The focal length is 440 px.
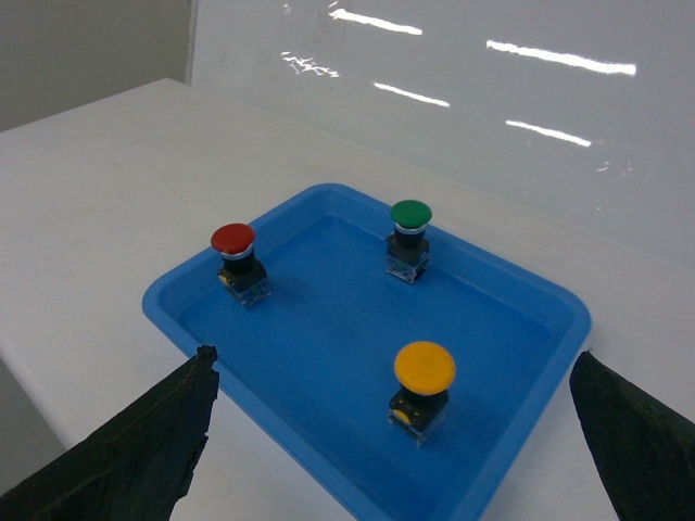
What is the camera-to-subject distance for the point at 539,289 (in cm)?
38.6

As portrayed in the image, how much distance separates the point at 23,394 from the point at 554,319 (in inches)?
18.02

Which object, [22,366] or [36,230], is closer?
[22,366]

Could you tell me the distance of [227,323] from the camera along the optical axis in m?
0.400

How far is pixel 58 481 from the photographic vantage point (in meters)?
0.063

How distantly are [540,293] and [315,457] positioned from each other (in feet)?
0.787

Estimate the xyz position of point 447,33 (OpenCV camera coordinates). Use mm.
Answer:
(122, -302, 546)

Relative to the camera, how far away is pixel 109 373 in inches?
14.54

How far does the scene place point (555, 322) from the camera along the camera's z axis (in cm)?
38.0

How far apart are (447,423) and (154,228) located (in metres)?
0.396

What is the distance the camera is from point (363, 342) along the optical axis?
0.382m

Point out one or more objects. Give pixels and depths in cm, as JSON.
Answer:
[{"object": "red button", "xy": [235, 238], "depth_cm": 37.4}, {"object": "yellow button", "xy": [425, 366], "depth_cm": 27.3}]

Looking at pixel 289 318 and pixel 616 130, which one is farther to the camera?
pixel 616 130

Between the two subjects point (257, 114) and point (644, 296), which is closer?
point (644, 296)

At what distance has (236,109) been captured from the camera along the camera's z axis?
2.497 ft

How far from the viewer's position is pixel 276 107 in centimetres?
74.3

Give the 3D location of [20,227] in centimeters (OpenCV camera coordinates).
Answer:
(-40.0, -5.4, 52.7)

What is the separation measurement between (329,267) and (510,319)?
0.184 metres
